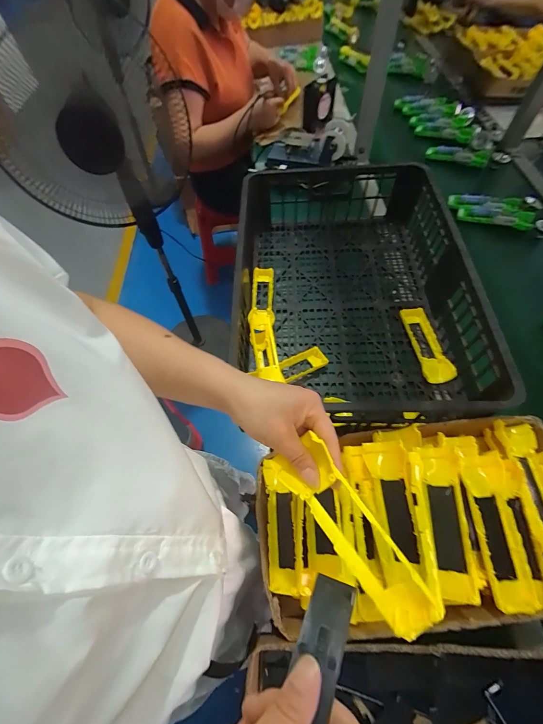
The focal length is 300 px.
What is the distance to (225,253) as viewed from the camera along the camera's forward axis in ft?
5.68

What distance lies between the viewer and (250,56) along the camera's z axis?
1.27 metres

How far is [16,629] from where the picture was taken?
13.4 cm

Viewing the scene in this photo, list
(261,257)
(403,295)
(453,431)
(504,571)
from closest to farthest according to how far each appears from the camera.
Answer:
(504,571), (453,431), (403,295), (261,257)

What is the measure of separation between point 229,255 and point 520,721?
1.78 metres

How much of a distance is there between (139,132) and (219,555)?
103.82 inches

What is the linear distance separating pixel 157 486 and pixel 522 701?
502 millimetres

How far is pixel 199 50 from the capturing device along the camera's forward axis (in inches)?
38.44

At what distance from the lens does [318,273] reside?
742mm

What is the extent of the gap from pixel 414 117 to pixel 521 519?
4.236 feet

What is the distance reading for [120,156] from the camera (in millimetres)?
847

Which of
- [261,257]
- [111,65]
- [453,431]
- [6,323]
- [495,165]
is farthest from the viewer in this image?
[111,65]

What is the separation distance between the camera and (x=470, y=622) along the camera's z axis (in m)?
0.35

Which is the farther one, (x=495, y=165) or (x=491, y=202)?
(x=495, y=165)

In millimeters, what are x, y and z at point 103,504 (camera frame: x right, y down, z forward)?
(-105, 90, 182)

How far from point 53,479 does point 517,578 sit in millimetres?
488

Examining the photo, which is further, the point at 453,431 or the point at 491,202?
the point at 491,202

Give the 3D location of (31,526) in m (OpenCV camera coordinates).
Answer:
(-0.127, 0.088, 0.153)

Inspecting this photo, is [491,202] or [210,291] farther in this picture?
[210,291]

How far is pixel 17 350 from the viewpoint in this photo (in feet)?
0.58

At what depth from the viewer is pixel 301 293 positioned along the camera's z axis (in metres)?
0.70

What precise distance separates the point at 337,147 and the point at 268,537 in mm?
918

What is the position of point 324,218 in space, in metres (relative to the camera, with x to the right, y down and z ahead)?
(0.133, -0.367, 0.808)
